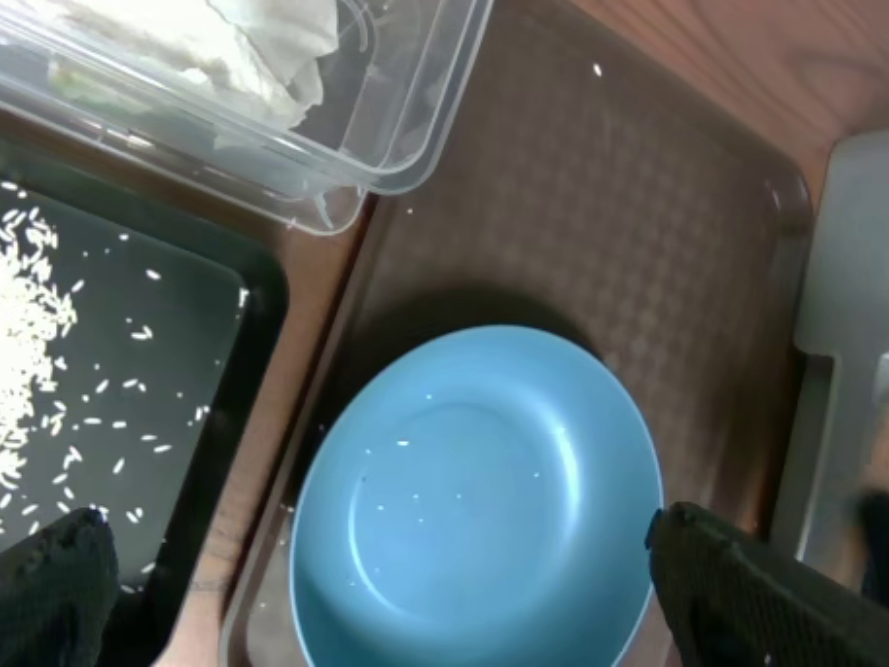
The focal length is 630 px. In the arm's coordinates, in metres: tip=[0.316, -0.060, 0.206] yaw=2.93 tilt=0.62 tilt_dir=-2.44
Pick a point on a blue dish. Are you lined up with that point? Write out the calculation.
Blue dish: at (483, 492)
Going straight down, the gripper lands at: (194, 399)
Gap right in the picture ≈ 0.150 m
Gap up in the picture ≈ -0.055 m
Picture right, in the arm's axes = (cos(yaw), sin(yaw)) = (cos(2.93), sin(2.93)) = (-0.978, 0.210)
Picture up, in the arm's axes = (-sin(yaw), cos(yaw)) = (-0.210, -0.978)
Move = gap right × picture right + gap up × picture up = 0.150 × (-0.978, 0.210) + (-0.055) × (-0.210, -0.978) = (-0.135, 0.085) m
New position = tip + move = (0.316, -0.060) + (-0.135, 0.085) = (0.181, 0.025) m
Distance to move = √((-0.135)² + 0.085²) = 0.160 m
Lined up (within 0.02 m)? 0.160 ≥ 0.02, so no
